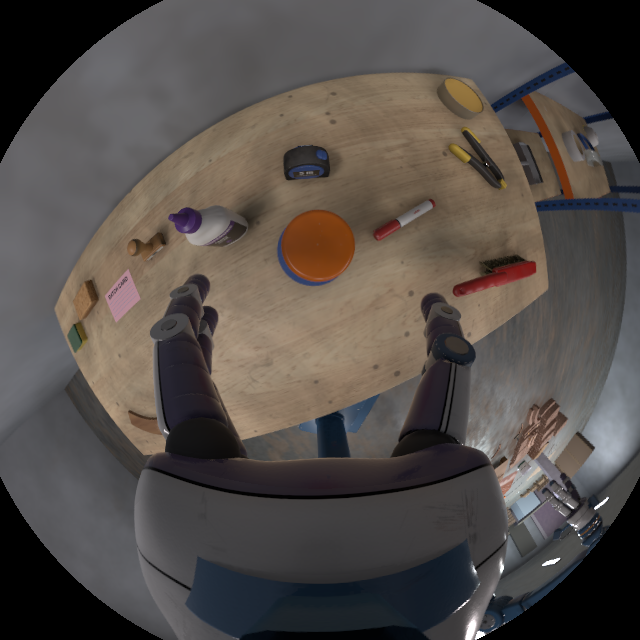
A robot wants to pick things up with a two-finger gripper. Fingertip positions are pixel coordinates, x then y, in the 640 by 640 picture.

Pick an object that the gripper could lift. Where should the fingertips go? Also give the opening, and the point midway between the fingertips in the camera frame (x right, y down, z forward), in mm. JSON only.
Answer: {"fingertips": [[279, 163], [333, 162]], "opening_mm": 82, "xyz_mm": [-21, -238, 263]}

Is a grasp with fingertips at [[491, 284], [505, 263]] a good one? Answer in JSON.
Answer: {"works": false, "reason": "too_narrow"}

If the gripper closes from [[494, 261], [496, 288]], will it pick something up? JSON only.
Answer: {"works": true}

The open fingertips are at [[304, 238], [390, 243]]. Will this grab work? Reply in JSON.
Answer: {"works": false, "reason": "finger_hits_object"}

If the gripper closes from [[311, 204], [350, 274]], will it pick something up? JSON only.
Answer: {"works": true}

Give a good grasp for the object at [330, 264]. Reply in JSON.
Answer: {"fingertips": [[278, 229], [355, 266]]}

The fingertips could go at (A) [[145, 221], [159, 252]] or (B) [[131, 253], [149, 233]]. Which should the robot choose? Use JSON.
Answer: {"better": "B", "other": "misses"}

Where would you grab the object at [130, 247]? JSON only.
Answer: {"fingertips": [[134, 232], [148, 263]]}

